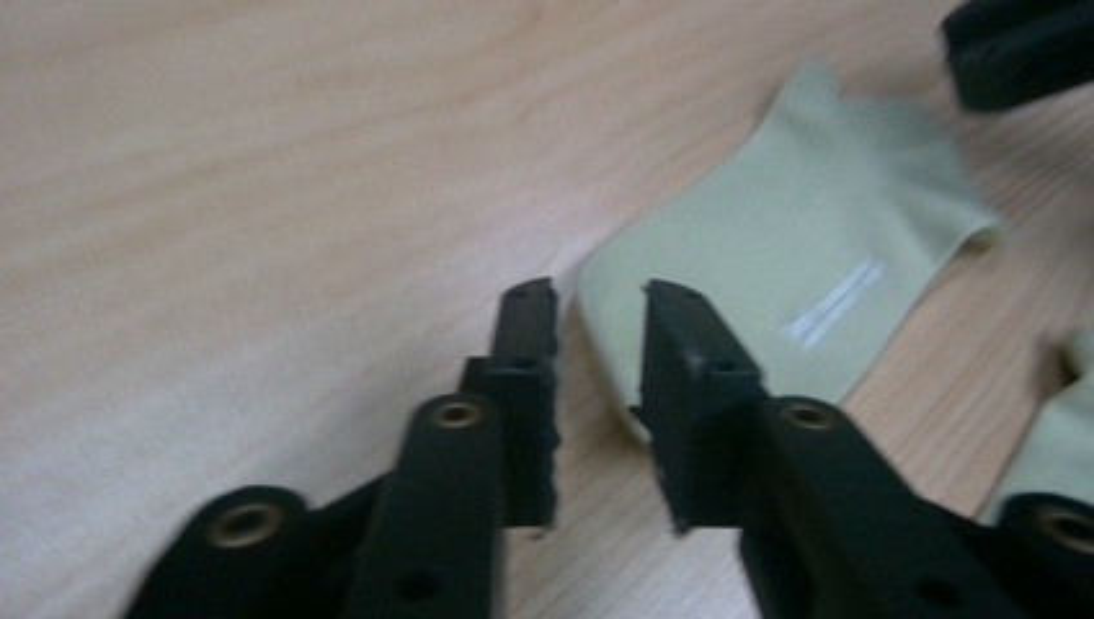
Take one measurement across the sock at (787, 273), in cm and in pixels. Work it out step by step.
Physical size ≈ 8.2 cm
Edge pixels: (702, 178), (869, 365)
Size in the image = sqrt((869 - 702)^2 + (365 - 178)^2) = 251 px
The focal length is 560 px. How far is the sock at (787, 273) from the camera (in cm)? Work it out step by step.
Distance = focal length * physical size / size in the image = 560 * 8.2 / 251 = 18.3 cm
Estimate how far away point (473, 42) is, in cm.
21.1
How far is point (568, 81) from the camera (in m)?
0.210
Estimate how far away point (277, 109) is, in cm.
17.9
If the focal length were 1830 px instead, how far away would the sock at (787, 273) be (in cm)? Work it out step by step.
Distance = focal length * physical size / size in the image = 1830 * 8.2 / 251 = 59.8 cm
